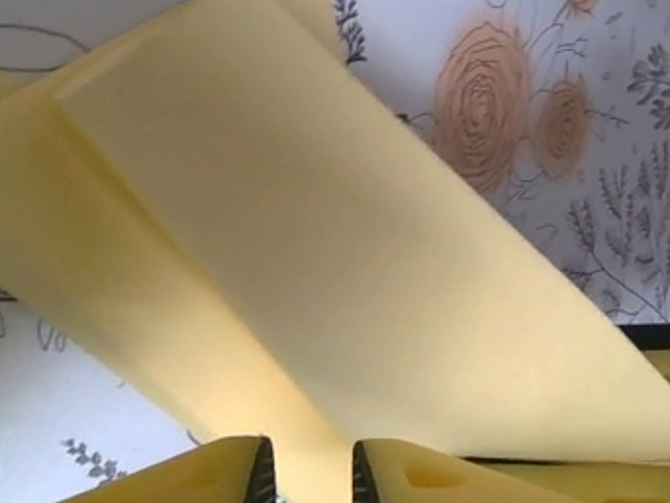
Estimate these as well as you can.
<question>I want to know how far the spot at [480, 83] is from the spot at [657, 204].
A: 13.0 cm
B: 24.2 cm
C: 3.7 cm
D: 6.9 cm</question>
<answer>A</answer>
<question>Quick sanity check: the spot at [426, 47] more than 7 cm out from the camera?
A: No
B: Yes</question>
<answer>B</answer>
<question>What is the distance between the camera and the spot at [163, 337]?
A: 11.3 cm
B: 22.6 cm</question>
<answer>A</answer>
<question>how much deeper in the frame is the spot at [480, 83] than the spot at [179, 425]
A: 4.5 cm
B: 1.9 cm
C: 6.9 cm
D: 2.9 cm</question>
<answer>A</answer>
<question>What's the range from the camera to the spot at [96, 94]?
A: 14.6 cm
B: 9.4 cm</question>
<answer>B</answer>
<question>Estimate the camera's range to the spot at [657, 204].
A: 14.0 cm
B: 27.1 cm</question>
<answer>B</answer>
